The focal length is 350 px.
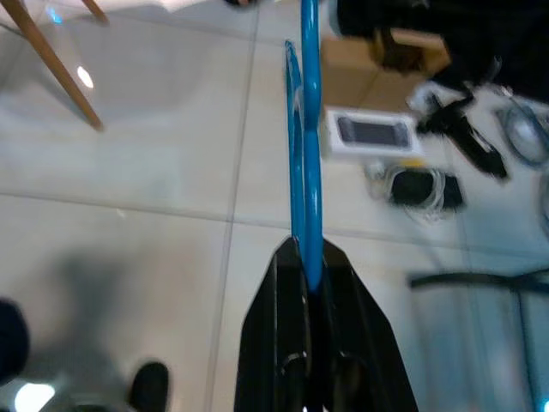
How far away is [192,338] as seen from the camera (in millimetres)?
692

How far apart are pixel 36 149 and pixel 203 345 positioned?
0.60 m

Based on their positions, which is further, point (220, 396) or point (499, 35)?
point (499, 35)

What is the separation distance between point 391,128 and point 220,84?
0.47 metres

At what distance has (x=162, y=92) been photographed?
89.8 centimetres

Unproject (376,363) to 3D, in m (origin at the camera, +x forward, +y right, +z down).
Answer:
(0.064, 0.018, 0.031)

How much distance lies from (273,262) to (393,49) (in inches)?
30.82

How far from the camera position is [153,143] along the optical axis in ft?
2.78

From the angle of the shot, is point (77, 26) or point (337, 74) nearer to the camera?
point (337, 74)

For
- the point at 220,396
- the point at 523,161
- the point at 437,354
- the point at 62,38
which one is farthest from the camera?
the point at 523,161

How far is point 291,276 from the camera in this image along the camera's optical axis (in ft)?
0.25

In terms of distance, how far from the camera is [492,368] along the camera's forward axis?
0.81m

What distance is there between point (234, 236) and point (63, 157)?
447mm

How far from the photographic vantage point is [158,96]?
89.2 centimetres

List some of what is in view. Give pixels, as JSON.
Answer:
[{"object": "thin blue hanger", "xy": [306, 128]}]

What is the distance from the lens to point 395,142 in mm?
904

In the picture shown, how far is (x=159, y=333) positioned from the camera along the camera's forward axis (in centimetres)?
68.6

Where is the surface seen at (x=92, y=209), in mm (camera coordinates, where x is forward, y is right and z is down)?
(775, -415, 26)
